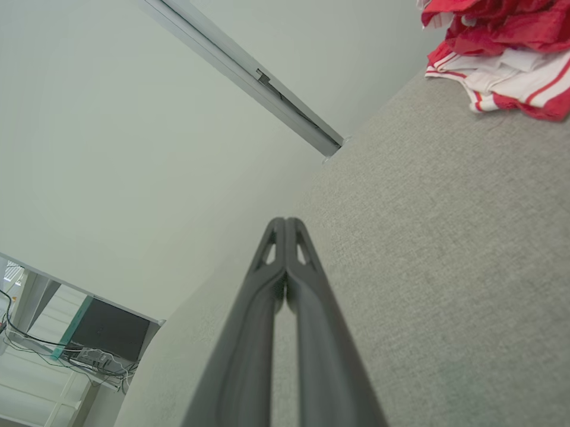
The depth of the spot at pixel 511,87 is 198 millimeters.
As the crow flies, the spot at pixel 267,118 to the garment at 527,54 is 543 millimeters.
The estimated depth of the garment at 527,54 from the camera is 197 millimeters.
The photo places the spot at pixel 240,89 at a depth of 643 millimeters.
Measured from the camera, the spot at pixel 23,306 is 1286 millimeters away.
